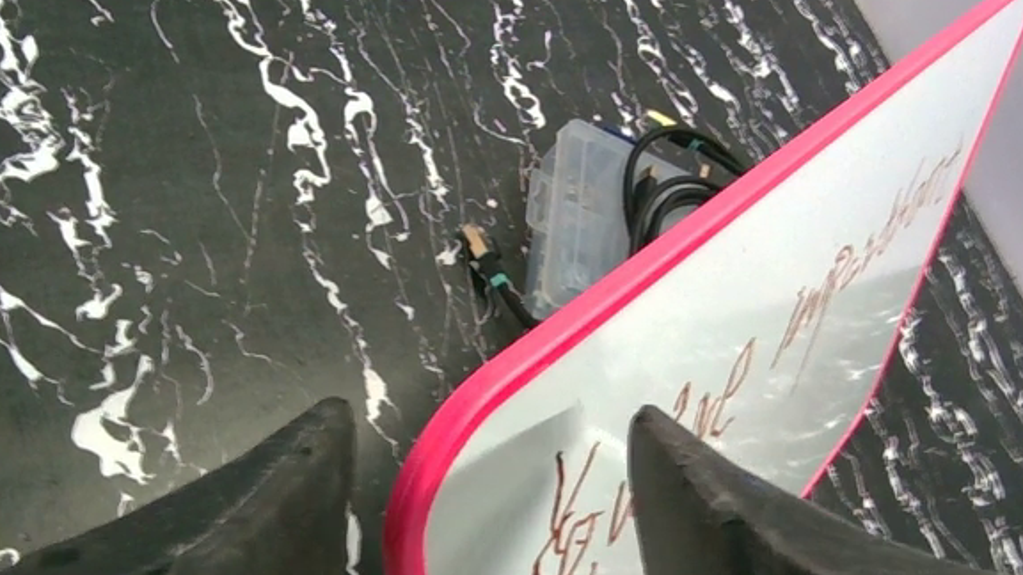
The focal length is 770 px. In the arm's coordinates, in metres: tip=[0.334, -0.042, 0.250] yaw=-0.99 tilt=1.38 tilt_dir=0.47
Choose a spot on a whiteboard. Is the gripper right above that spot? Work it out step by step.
Whiteboard: pixel (736, 327)
Going straight down, the gripper lands at: (487, 412)
Offset right in the image ~ 0.085 m
Offset up in the image ~ 0.044 m
Image right, in the arm's axes = (cos(yaw), sin(yaw)) = (cos(-0.99), sin(-0.99)) = (0.549, -0.836)
Image up, in the arm's axes = (-sin(yaw), cos(yaw)) = (0.836, 0.549)
Move = offset right * image right + offset up * image up = 0.085 * (0.549, -0.836) + 0.044 * (0.836, 0.549) = (0.083, -0.047) m
Goal = tip + move = (0.334, -0.042) + (0.083, -0.047) = (0.417, -0.089) m
Length of the move = sqrt(0.083**2 + (-0.047)**2) = 0.095 m
Lined up (within 0.02 m)? 0.095 >= 0.02, so no
